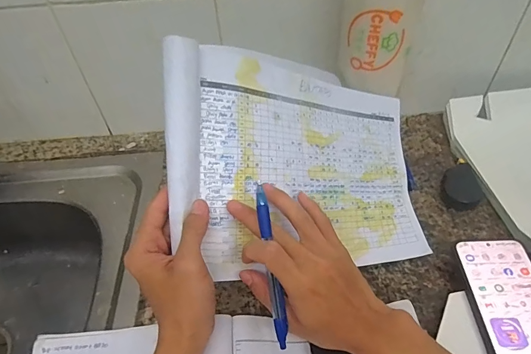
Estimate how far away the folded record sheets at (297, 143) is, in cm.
38.4
